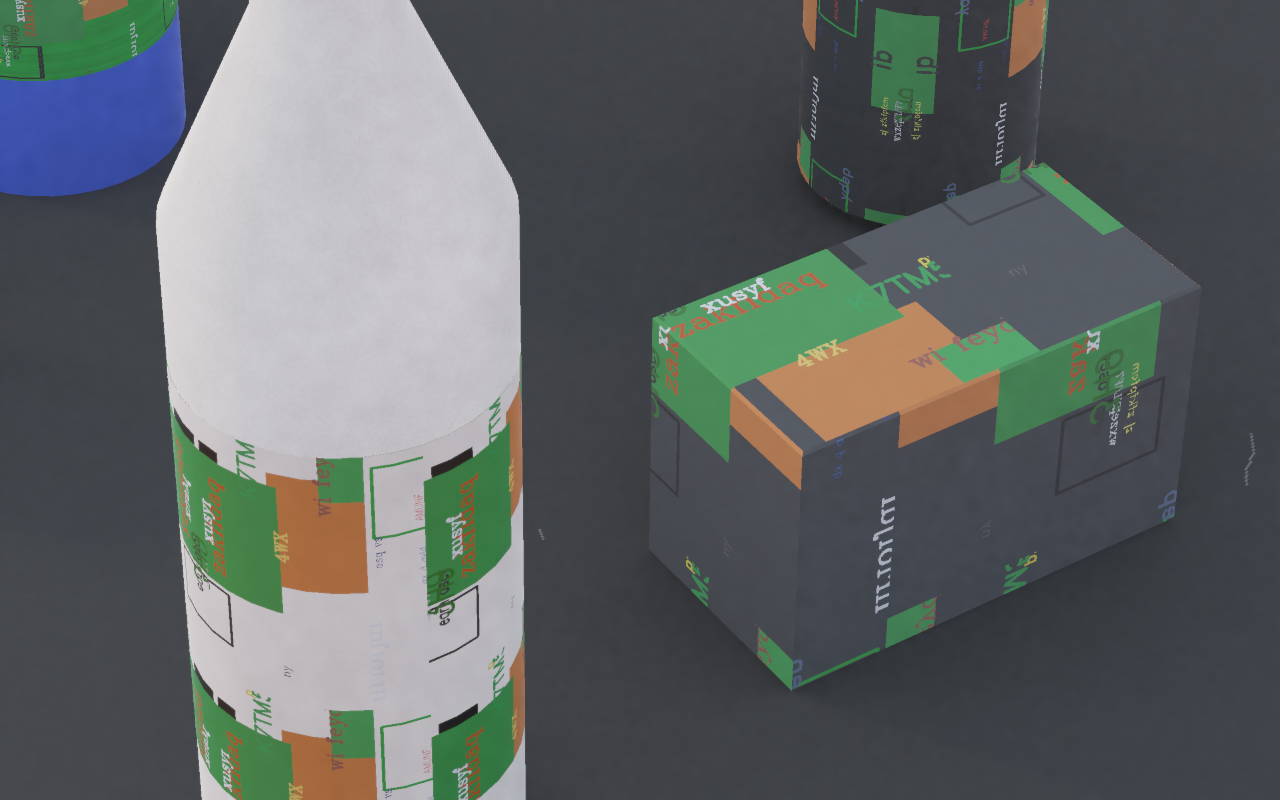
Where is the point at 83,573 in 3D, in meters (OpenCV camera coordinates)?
(-0.143, 0.044, 1.047)

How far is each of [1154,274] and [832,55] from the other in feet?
0.493

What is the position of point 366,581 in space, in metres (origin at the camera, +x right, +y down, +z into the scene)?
(-0.058, 0.039, 0.871)

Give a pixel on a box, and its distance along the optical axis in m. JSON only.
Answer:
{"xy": [918, 420], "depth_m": 0.985}

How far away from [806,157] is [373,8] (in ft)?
1.225

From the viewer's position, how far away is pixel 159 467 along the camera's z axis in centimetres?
108.1

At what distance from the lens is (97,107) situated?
1161 mm

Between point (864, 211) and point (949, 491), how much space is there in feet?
0.558

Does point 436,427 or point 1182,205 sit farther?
point 1182,205

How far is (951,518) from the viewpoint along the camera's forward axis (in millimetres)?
1013

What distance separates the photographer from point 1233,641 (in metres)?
1.031

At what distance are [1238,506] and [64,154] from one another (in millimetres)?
349

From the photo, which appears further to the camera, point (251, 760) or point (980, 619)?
point (980, 619)

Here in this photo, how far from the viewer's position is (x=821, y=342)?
3.281ft

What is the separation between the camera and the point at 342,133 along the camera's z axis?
81.7cm

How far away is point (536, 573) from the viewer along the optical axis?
1049 millimetres

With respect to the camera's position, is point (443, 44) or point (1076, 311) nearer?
point (1076, 311)

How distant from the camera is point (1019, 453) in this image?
1.015m
